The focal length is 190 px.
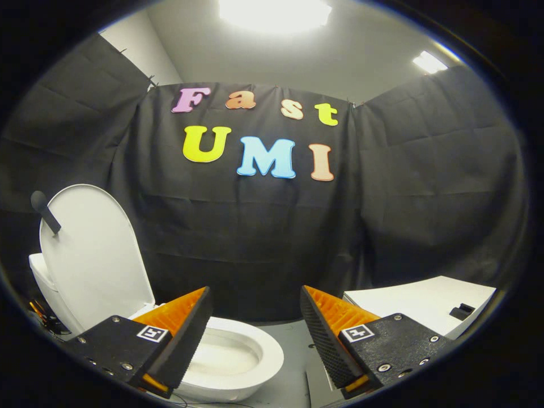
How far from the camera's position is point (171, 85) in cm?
110.1

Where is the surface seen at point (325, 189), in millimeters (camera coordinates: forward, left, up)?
(1214, -361, 113)

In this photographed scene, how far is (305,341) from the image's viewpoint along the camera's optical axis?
80.2 cm

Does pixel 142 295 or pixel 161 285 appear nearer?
pixel 142 295

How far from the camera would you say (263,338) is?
0.38 metres

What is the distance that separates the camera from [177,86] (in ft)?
3.68

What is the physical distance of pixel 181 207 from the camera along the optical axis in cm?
101.1

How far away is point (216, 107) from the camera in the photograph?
1.17 metres

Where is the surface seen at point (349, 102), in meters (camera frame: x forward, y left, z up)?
(1.421, -0.761, 1.127)

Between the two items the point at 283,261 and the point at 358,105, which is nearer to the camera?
the point at 283,261

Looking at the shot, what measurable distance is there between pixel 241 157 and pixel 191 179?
1.133 ft

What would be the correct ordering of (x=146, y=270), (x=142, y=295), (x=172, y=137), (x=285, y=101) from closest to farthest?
(x=142, y=295) → (x=146, y=270) → (x=172, y=137) → (x=285, y=101)

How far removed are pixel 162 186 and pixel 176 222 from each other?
27.0cm

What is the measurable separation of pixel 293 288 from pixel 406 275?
28.30 inches

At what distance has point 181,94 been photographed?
44.51 inches

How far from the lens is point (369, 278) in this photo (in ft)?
3.31

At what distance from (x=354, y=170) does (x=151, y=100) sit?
170.3 cm

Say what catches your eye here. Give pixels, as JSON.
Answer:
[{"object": "dark handle", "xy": [44, 211]}, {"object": "tank", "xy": [42, 275]}, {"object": "white toilet lid", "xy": [92, 255]}]
